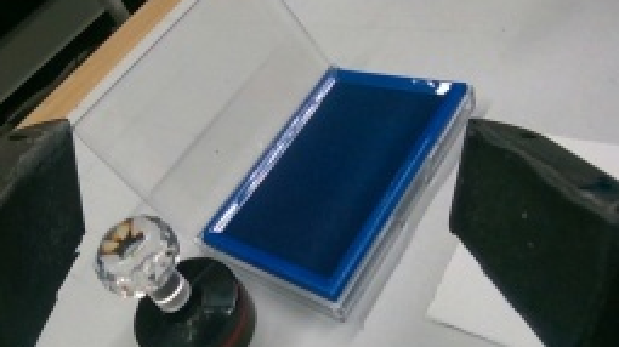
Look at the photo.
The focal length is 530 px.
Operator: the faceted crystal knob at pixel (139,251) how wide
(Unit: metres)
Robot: roughly 0.031m
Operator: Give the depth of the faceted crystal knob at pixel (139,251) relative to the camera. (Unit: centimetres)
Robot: Its depth is about 20.2cm.
